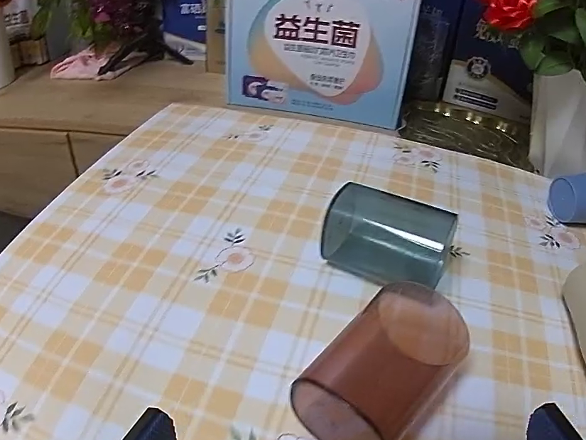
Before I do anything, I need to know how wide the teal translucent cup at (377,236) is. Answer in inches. 2.6
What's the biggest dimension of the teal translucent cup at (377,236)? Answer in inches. 3.7
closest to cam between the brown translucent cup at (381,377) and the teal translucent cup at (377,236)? brown translucent cup
